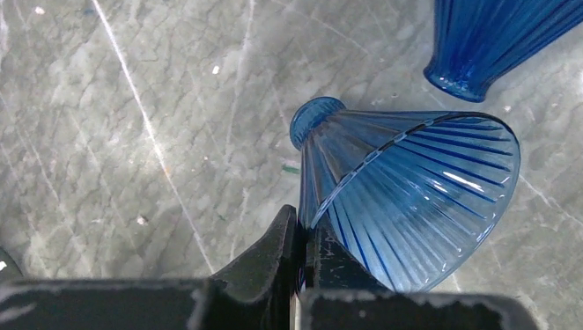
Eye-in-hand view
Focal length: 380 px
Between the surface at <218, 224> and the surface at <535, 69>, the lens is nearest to the surface at <535, 69>.
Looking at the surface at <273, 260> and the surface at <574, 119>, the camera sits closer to the surface at <273, 260>.
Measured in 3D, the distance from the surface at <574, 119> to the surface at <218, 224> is 19.5 cm.
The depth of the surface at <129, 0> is 21.4 cm.
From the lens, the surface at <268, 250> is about 9.7 cm away.
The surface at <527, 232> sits 18.7 cm from the camera.
